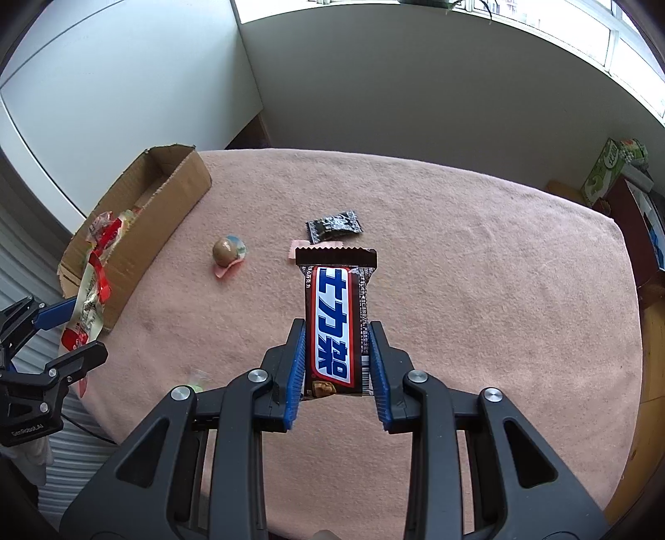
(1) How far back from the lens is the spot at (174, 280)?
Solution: 23.9 cm.
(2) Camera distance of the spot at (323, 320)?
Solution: 10.6 cm.
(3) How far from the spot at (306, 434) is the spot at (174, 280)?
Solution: 20.4 cm.
